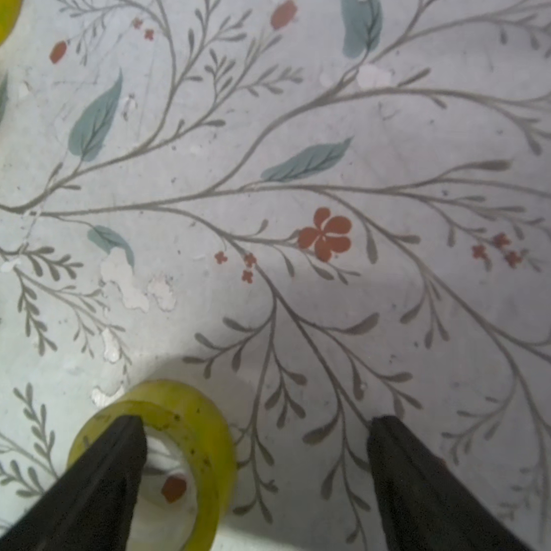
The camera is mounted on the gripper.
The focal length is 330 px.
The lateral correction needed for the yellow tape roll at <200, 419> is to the left.
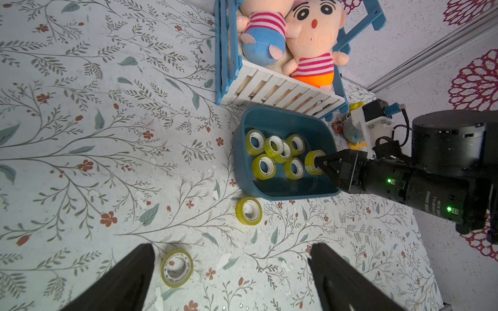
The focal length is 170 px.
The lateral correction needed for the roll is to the left.
